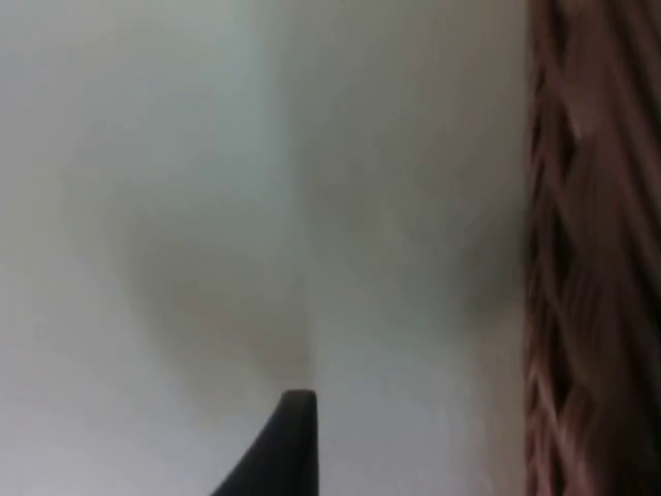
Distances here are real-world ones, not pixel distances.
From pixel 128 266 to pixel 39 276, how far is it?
17 mm

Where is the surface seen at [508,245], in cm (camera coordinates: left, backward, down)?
(-4.1, -14.9, -0.3)

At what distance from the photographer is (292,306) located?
138 millimetres

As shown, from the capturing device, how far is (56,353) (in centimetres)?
12.7

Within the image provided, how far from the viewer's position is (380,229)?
5.57 inches

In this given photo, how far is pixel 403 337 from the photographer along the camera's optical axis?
14.5 cm

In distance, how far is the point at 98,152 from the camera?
0.413 ft

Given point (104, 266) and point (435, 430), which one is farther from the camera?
point (435, 430)

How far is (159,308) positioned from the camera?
0.13 meters

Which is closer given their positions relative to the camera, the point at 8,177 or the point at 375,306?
the point at 8,177

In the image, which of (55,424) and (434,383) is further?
(434,383)

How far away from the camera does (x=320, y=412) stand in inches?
5.58

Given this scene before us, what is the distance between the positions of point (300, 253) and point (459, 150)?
0.04 meters

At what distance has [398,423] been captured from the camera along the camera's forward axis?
0.482 ft

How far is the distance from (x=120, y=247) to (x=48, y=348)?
24 mm

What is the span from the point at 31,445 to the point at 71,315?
0.089 ft

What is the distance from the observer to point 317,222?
138 mm

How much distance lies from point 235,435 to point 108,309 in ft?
0.12

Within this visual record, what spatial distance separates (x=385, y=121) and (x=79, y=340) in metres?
0.08

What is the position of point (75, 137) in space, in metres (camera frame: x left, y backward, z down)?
(0.051, -0.125, -0.024)

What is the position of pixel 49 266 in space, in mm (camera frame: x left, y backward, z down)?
(56, -125, 1)
